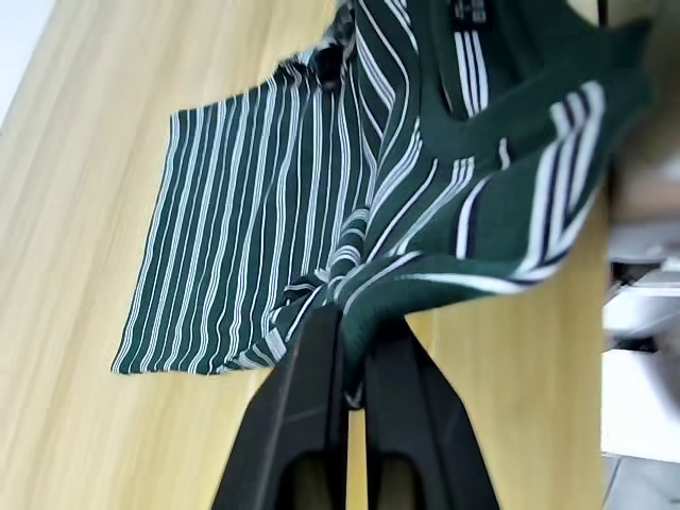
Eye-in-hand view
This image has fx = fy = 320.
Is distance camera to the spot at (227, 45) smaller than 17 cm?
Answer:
No.
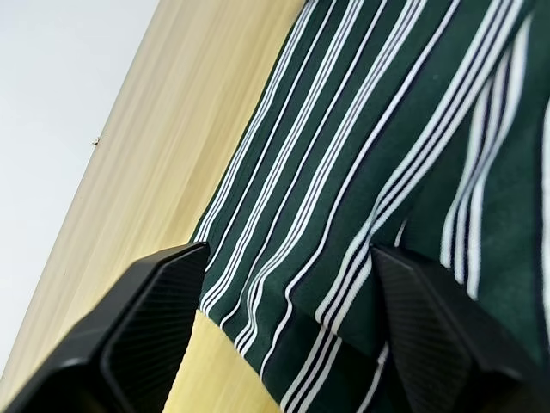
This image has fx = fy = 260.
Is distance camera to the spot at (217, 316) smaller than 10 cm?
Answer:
No.
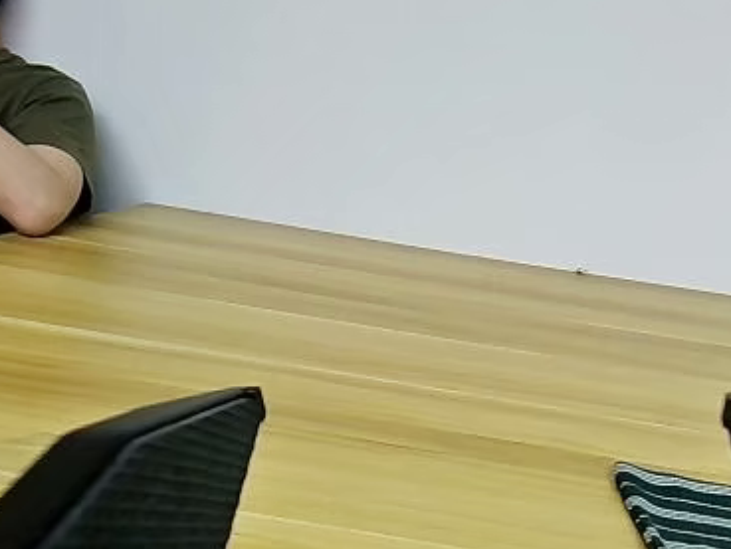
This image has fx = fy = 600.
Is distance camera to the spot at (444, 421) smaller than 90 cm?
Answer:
Yes.
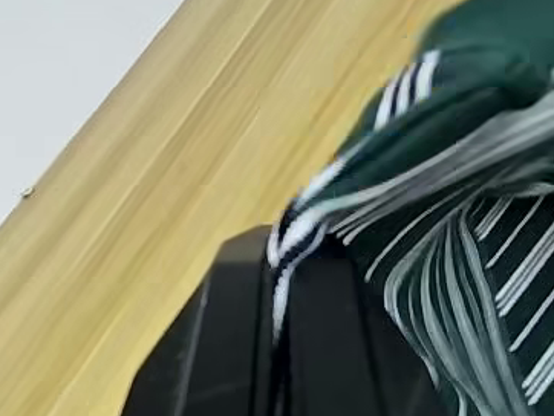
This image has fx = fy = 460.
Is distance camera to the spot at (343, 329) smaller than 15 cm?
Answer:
Yes.
